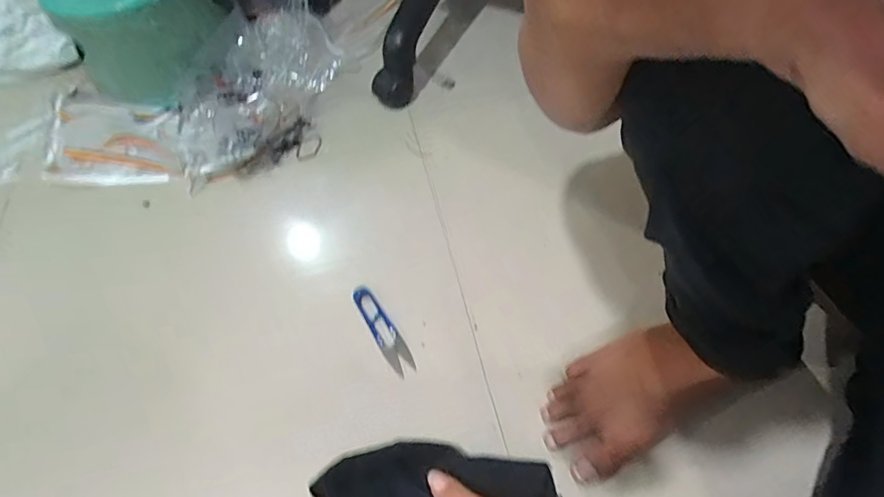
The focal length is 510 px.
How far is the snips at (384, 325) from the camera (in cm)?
58.1
